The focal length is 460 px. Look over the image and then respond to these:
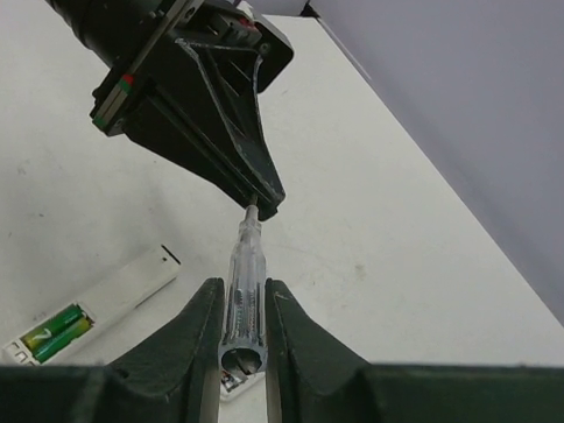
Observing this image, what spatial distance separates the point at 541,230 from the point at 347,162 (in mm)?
285

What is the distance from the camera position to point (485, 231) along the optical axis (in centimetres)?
67.0

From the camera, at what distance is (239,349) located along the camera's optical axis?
0.12 metres

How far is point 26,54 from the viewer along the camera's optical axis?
19.90 inches

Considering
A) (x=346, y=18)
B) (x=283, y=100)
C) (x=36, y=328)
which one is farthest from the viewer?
(x=346, y=18)

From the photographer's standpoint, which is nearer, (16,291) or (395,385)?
(395,385)

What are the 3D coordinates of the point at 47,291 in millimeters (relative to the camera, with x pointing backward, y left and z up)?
(-350, 187, -64)

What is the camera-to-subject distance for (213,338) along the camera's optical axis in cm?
10.2

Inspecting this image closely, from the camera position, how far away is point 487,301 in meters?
0.57

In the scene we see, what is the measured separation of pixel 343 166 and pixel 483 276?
23.0cm

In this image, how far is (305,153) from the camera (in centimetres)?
60.8

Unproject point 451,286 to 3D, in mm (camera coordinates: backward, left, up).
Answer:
(-564, -205, -91)

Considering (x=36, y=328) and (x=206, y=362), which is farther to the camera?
(x=36, y=328)

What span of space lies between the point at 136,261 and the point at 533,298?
518 millimetres

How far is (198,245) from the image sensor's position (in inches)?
17.40

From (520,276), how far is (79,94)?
0.61 meters

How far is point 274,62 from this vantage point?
319 mm
